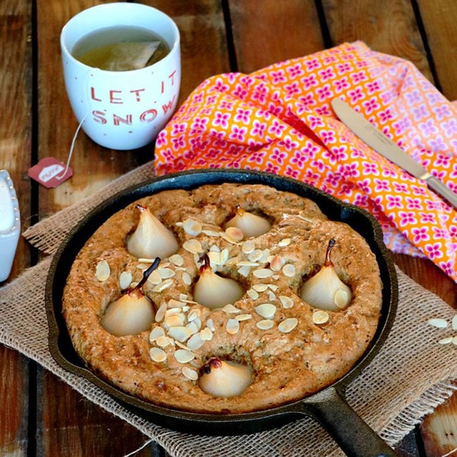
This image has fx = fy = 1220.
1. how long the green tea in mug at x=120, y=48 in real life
0.075 meters
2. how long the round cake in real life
0.206 meters
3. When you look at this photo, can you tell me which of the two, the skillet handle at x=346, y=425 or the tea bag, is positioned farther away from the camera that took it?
the tea bag
